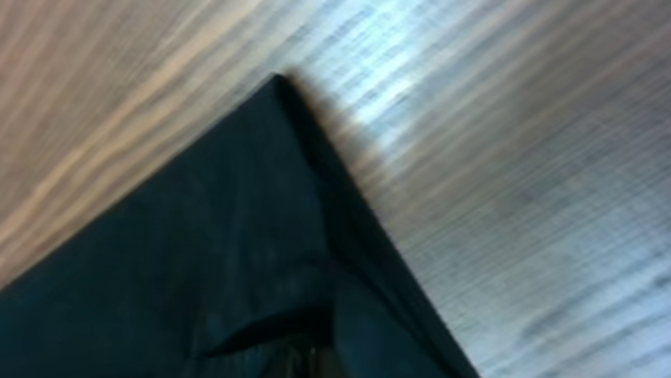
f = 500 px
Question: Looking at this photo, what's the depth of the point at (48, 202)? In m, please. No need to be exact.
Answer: 0.22 m

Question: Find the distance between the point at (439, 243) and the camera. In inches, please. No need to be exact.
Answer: 7 in

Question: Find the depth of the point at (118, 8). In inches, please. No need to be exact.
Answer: 7 in

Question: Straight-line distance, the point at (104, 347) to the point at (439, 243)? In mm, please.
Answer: 173 mm

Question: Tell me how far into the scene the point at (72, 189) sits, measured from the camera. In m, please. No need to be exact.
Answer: 0.22 m

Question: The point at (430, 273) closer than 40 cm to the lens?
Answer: yep

